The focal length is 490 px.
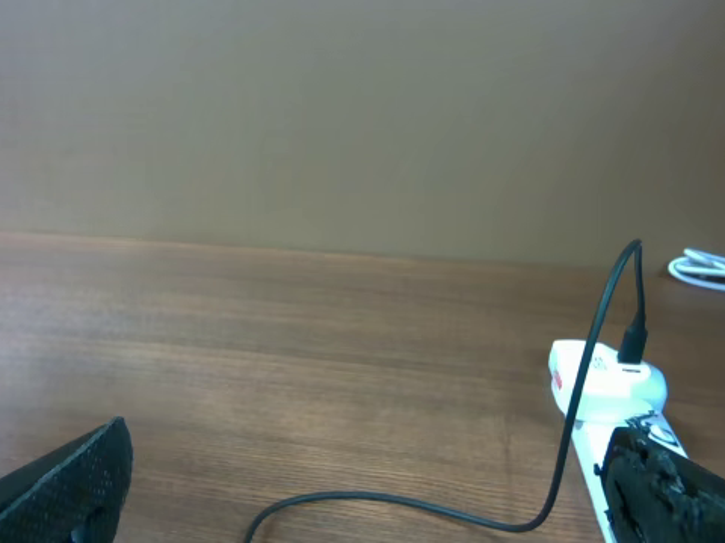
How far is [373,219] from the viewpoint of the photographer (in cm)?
62.7

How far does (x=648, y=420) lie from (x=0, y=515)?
0.362 meters

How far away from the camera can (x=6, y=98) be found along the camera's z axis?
23.97 inches

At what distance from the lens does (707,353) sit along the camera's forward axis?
0.454 m

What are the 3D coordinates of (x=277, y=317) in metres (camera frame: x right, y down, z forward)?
(-0.086, 0.046, 0.495)

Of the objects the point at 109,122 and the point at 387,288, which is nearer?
the point at 387,288

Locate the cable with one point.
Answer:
(570, 421)

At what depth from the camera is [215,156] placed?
0.612 meters

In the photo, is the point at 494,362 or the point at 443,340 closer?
the point at 494,362

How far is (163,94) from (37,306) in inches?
10.98

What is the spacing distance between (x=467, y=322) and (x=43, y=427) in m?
0.371

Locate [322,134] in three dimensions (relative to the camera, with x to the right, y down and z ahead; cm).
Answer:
(-4.8, -16.3, 58.6)

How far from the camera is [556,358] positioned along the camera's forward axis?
401 millimetres

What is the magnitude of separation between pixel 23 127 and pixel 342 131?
1.344 ft

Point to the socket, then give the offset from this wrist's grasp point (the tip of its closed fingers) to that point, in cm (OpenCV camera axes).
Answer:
[606,385], offset (16.2, 4.2, 23.0)

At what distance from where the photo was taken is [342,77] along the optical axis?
0.555m

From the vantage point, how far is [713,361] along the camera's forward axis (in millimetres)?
444

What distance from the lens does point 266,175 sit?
617 mm

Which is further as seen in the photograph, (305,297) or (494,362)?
(305,297)
